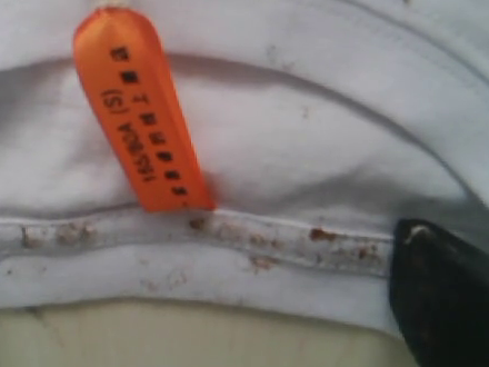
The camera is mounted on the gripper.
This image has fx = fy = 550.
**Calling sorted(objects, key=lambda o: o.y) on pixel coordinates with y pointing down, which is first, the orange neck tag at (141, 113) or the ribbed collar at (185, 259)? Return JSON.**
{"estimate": "the orange neck tag"}

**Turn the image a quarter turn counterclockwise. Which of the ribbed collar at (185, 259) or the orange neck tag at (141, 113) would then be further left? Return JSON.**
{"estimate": "the orange neck tag"}

